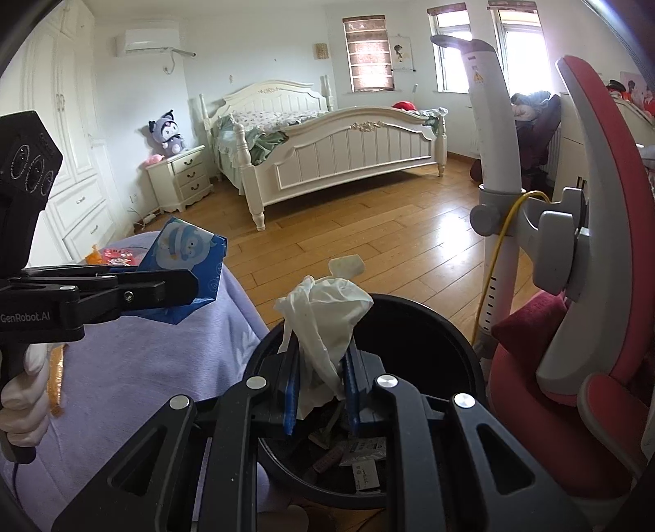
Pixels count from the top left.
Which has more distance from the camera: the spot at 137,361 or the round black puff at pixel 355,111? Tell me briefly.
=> No round black puff in view, so I can't say.
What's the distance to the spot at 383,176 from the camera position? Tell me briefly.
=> Relative to the camera, the spot at 383,176 sits at a depth of 2233 mm.
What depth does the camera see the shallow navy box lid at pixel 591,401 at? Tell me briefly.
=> The camera can't see the shallow navy box lid from here.
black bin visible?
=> yes
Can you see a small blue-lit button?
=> no
